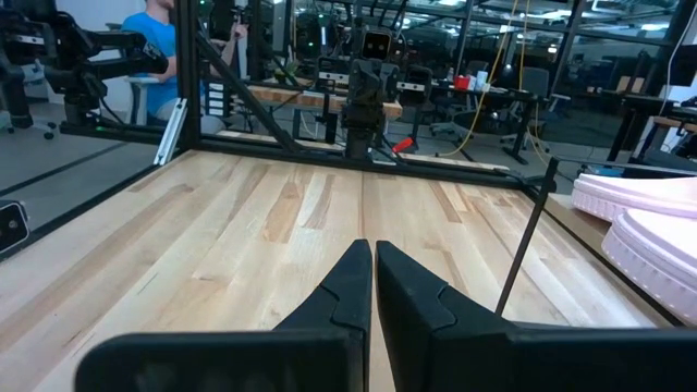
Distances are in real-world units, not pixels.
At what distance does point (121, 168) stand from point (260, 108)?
28.6cm

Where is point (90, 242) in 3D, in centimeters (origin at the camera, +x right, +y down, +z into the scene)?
(-29.5, 5.6, 40.6)

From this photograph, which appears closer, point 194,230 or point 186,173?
point 194,230

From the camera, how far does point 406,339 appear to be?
0.249 feet

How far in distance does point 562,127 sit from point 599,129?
0.39 m

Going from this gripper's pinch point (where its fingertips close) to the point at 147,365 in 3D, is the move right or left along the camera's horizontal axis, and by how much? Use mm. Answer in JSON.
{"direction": "left", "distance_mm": 30}

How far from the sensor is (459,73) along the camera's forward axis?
4374 millimetres

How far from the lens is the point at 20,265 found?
35.3 cm

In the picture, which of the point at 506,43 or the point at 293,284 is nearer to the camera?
the point at 293,284

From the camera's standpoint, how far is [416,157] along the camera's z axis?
0.86 m

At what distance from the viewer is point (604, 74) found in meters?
4.05

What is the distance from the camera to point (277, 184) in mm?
641

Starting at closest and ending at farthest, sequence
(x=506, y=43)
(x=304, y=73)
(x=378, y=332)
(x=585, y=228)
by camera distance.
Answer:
(x=585, y=228)
(x=378, y=332)
(x=304, y=73)
(x=506, y=43)

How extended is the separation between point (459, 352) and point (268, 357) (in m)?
0.03

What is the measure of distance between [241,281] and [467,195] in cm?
48.9

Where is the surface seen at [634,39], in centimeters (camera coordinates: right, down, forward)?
(319.9, -171.1, 391.8)

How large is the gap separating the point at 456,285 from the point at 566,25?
15.905 feet

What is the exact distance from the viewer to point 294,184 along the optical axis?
2.137 feet

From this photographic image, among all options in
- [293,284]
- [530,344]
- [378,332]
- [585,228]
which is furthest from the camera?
[293,284]

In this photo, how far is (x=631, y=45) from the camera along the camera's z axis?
393.2 centimetres

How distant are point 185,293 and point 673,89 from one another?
4.61m

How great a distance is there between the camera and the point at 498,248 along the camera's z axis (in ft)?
1.68

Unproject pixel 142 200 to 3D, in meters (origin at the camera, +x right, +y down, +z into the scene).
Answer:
(-0.300, 0.011, 0.518)

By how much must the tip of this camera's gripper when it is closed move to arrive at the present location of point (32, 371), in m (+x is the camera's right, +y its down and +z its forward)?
(-0.235, 0.109, 0.143)

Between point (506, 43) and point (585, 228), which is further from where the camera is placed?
point (506, 43)

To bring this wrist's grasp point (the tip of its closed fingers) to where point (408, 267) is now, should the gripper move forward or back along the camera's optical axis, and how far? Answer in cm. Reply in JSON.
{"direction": "back", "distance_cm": 2.4}

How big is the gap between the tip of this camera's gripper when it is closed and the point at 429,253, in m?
0.38
